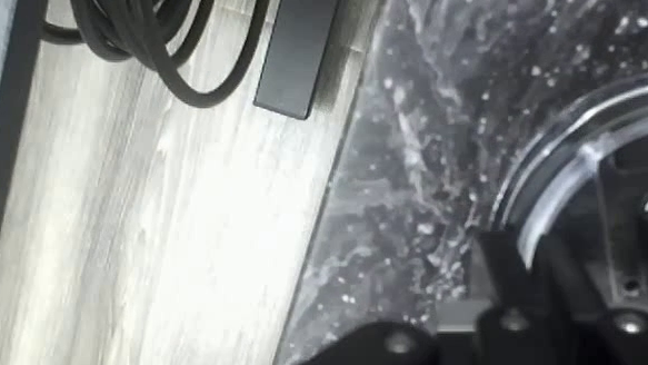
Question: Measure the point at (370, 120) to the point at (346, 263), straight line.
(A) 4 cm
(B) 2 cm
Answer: A

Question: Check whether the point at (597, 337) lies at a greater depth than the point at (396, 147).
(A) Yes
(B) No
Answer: B

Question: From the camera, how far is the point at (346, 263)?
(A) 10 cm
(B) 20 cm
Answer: B

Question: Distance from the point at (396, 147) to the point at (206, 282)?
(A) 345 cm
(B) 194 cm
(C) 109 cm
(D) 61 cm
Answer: C

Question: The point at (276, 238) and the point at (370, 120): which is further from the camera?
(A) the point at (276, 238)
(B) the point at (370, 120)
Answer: A

